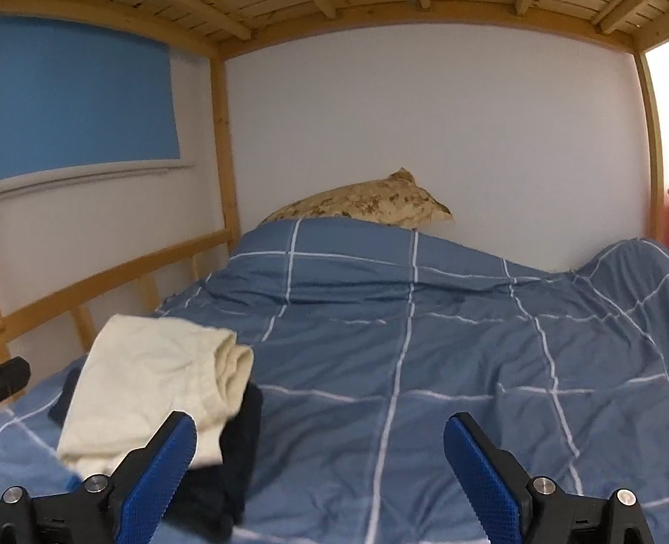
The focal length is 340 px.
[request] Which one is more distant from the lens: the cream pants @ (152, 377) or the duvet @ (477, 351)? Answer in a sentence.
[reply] For the cream pants @ (152, 377) versus the duvet @ (477, 351), the deeper object is the duvet.
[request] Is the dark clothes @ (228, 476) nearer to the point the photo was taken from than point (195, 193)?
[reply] yes
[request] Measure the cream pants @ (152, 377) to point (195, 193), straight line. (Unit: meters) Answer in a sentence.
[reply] The actual distance between the cream pants @ (152, 377) and point (195, 193) is close to 1.168 m.
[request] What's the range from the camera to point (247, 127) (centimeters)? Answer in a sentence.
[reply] From the viewpoint of this photo, point (247, 127) is 135.7 cm away.
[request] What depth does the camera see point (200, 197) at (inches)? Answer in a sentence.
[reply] From where the picture was taken, point (200, 197) is about 53.0 in away.
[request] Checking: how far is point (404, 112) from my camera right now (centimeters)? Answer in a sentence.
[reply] From where the picture was taken, point (404, 112) is about 116.0 cm away.
